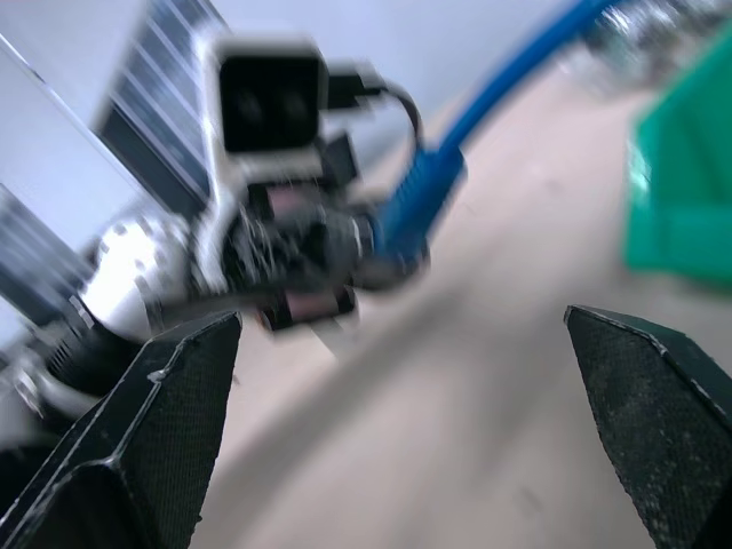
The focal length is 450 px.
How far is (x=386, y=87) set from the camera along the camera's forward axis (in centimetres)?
20.3

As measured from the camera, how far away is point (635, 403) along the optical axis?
0.076m

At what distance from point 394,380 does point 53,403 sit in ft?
0.630

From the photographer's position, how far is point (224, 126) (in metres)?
0.173

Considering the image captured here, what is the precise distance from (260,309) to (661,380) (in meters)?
0.141

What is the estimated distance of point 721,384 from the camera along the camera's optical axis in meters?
0.063

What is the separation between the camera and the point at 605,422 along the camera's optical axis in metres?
0.086

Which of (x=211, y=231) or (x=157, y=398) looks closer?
(x=157, y=398)

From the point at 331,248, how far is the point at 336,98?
0.072 meters

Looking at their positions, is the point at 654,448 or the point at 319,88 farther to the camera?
the point at 319,88

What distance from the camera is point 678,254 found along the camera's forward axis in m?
0.182

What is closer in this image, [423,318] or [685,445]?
[685,445]

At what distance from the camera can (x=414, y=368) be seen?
262mm

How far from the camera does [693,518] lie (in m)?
0.062

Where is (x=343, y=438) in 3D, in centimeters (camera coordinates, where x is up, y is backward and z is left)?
(-9.3, -25.5, 0.9)

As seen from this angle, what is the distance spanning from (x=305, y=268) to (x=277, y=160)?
0.181 ft

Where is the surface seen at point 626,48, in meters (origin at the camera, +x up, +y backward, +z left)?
(0.166, -0.328, -0.195)

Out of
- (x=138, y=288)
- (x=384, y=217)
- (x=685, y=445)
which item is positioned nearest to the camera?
(x=685, y=445)

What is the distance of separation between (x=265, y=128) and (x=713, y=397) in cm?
16.4

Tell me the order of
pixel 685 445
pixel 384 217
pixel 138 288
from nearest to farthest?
pixel 685 445 → pixel 384 217 → pixel 138 288

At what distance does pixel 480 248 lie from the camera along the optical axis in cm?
31.7

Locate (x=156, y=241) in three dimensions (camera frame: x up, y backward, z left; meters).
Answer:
(0.018, -0.245, 0.111)

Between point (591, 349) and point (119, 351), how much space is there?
0.802 ft
